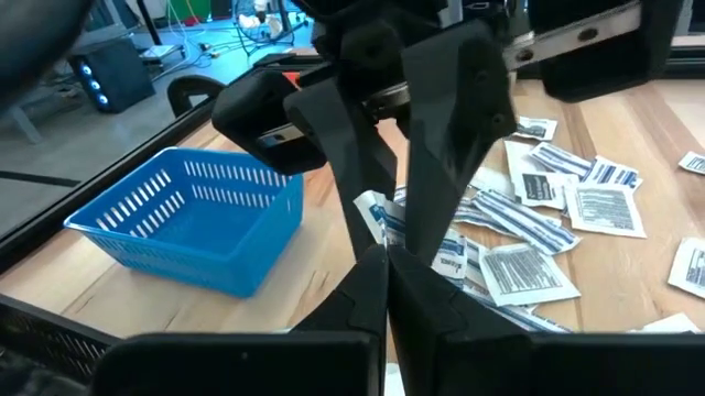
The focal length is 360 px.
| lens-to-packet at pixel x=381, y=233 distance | 11.6 centimeters. |
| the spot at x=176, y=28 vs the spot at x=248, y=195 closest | The spot at x=248, y=195. |
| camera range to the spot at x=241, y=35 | 397.2 centimeters. |
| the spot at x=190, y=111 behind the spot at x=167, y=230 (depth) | 19.0 centimeters. |
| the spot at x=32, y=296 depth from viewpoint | 28.4 centimeters. |
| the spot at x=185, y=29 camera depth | 434.8 centimeters. |
